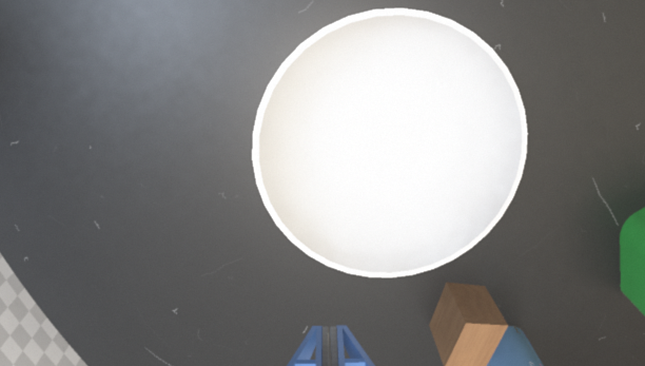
Prompt: In this picture, how far from the camera is the block @ x=466, y=326? Tell me briefly.
Response: That's 9.8 inches.

Prompt: Distance of pixel x=213, y=1 from the lens? Tell me briefly.
Response: It's about 8.6 inches away.

Prompt: In this picture, how far from the camera is the bowl @ x=389, y=142? Tell me briefly.
Response: Approximately 9.8 inches.

